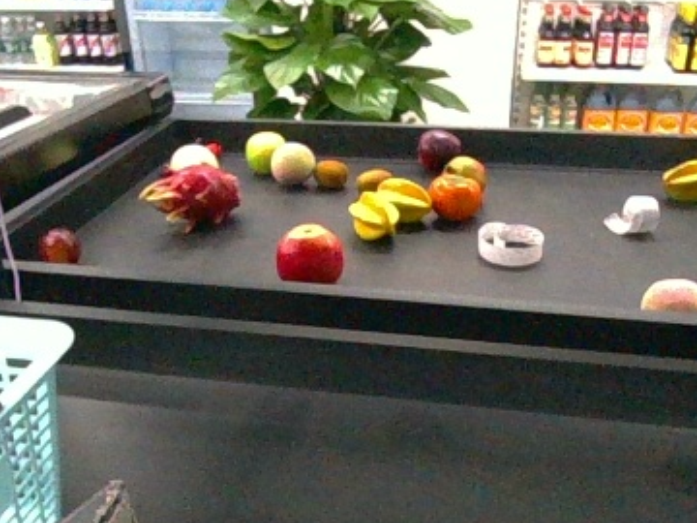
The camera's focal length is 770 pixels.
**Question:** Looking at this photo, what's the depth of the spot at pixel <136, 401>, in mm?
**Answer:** About 842 mm.

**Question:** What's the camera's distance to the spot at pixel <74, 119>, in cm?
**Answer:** Close to 135.1 cm.

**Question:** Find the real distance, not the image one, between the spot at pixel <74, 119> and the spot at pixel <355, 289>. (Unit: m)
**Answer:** It's about 0.697 m.

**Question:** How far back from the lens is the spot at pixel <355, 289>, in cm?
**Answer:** It's about 92.1 cm away.

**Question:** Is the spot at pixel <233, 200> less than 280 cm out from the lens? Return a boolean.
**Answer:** True

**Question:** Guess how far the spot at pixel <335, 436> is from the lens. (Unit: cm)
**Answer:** Approximately 78.1 cm.

